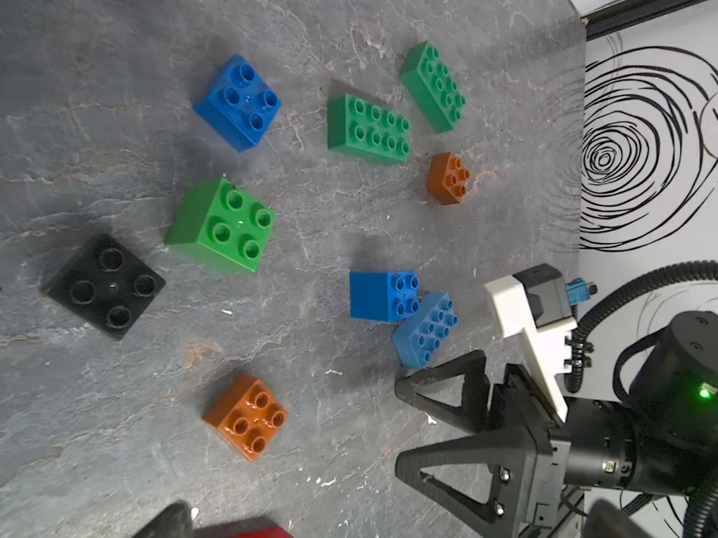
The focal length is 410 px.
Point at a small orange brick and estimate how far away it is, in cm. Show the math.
Position in the image: (249, 416)
Edge pixels: (224, 393), (272, 437)
Size in the image = sqrt((272 - 224)^2 + (437 - 393)^2) = 65 px
Physical size ≈ 3.6 cm
Depth = focal length * physical size / size in the image = 410 * 3.6 / 65 = 22.7 cm
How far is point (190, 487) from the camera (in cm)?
22.0
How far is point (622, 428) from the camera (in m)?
0.27
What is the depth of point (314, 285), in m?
0.28
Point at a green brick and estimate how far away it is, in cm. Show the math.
Position in the image: (220, 231)
Edge pixels: (181, 207), (265, 244)
Size in the image = sqrt((265 - 181)^2 + (244 - 207)^2) = 92 px
Physical size ≈ 4.4 cm
Depth = focal length * physical size / size in the image = 410 * 4.4 / 92 = 19.6 cm
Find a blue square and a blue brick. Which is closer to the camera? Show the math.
Blue square: pixel (383, 295), depth ≈ 28.0 cm
Blue brick: pixel (240, 105), depth ≈ 21.4 cm
Comparison: 21.4 < 28.0
Answer: blue brick
